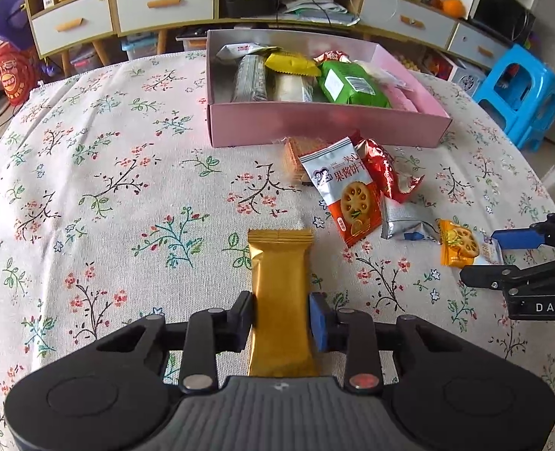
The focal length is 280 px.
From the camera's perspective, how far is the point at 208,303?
159 mm

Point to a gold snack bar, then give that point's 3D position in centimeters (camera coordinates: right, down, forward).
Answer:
(280, 279), at (0.2, 2.8, 14.7)

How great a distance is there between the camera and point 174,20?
76.0 centimetres

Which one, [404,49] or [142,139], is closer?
[142,139]

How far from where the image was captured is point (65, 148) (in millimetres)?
218

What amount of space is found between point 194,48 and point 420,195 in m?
1.031

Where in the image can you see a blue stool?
(521, 89)

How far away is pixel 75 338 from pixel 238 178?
165 mm

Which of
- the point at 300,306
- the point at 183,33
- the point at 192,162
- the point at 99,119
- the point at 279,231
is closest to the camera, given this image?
the point at 300,306

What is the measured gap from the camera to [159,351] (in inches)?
3.10

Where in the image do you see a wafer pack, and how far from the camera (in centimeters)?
[296,156], 20.7 centimeters

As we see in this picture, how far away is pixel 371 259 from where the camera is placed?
189 mm

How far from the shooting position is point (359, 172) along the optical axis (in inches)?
7.87

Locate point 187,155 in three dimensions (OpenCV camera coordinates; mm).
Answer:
(-74, -59, 222)

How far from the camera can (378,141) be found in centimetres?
25.7

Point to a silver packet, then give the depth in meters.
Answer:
(405, 220), 0.194 meters

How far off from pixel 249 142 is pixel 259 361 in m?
0.174

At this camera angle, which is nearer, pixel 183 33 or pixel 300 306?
pixel 300 306

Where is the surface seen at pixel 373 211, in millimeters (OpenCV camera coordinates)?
(71, -10, 201)

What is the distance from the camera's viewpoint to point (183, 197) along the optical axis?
0.651 ft

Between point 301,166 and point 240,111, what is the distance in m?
0.063

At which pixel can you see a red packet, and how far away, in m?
[383,167], 0.205 m

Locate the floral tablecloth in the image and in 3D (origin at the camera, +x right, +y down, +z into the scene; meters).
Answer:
(112, 203), at (-0.127, -0.018, 0.191)
